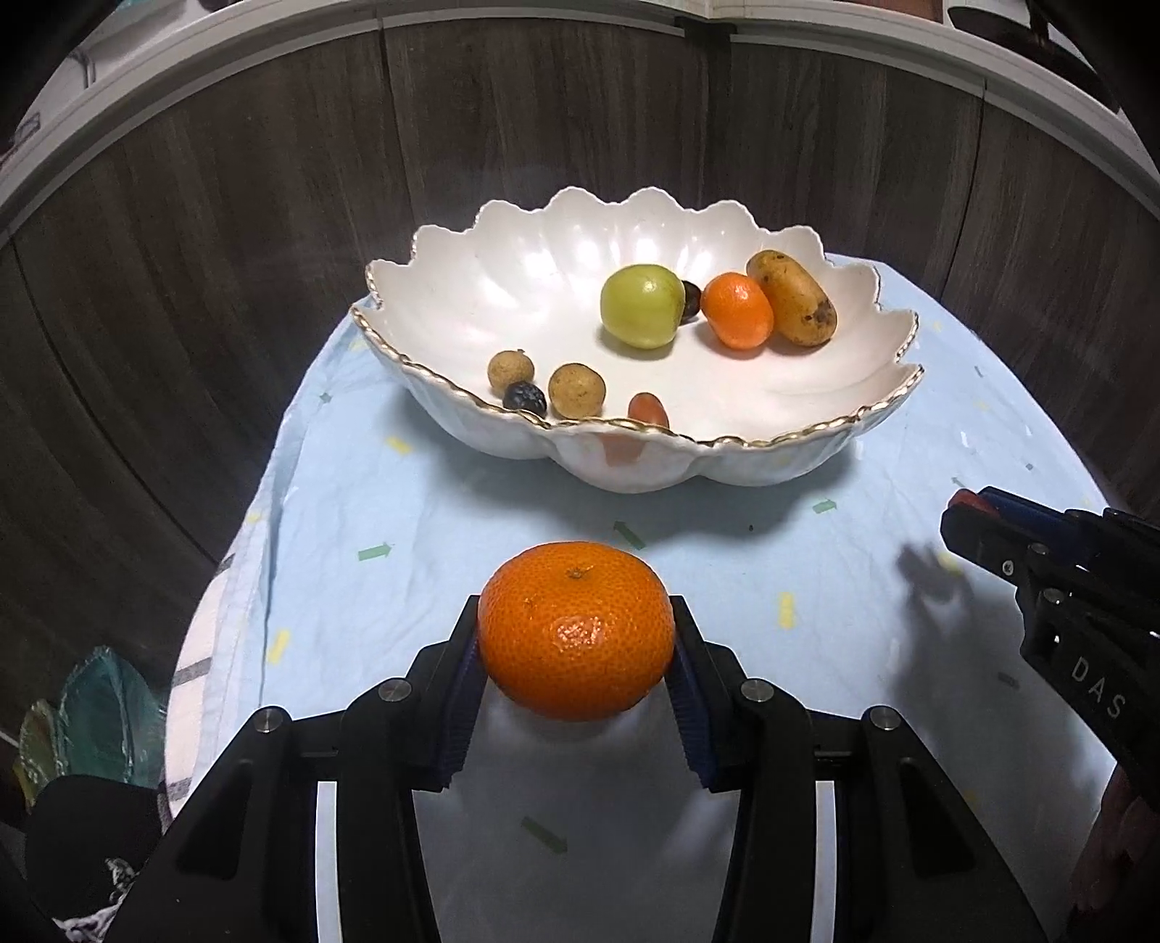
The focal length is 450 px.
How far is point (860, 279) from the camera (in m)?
0.204
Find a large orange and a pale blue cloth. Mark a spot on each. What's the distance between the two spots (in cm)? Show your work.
Large orange: at (573, 620), depth ≈ 8.8 cm
Pale blue cloth: at (839, 603), depth ≈ 14.6 cm
Offset across the image ≈ 10.3 cm
Depth offset = 14.6 - 8.8 = 5.8 cm
Total distance = √(offset across the image² + depth offset²) = √(10.3² + 5.8²) = 11.8 cm
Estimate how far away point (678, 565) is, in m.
0.162
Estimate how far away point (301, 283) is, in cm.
33.6
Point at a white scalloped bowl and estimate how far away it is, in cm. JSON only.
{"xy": [521, 279], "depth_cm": 27.6}
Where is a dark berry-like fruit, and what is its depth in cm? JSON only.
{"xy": [525, 397], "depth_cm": 19.2}
